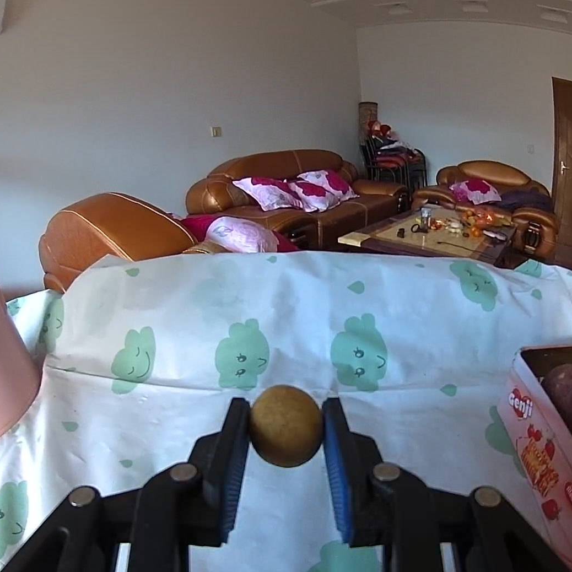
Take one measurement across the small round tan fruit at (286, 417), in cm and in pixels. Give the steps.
Actual span ≈ 2.8 cm
Endpoints: (286, 385), (286, 468)
Span in pixels = 468 − 385 = 83 px
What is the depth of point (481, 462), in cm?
17.0
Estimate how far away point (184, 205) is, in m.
2.470
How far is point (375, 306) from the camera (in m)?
0.266
